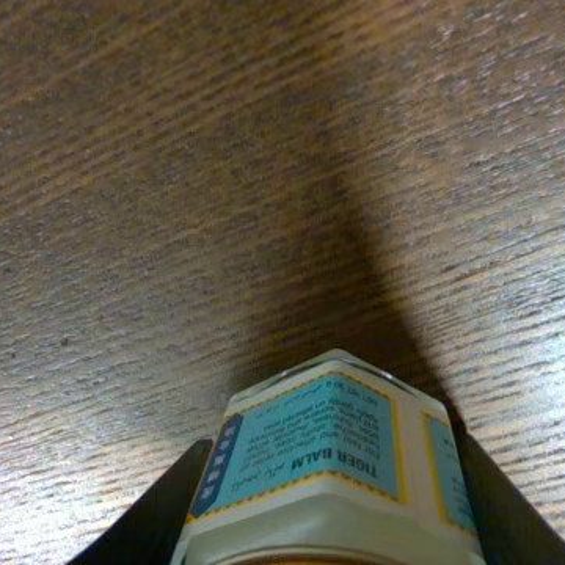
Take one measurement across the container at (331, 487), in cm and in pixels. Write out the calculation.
Actual span ≈ 3.9 cm
Edge pixels: (209, 457), (457, 457)
Apparent span = 457 − 209 = 248 px
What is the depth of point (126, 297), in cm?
9.1
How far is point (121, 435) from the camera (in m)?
0.105
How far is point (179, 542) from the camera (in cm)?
6.8
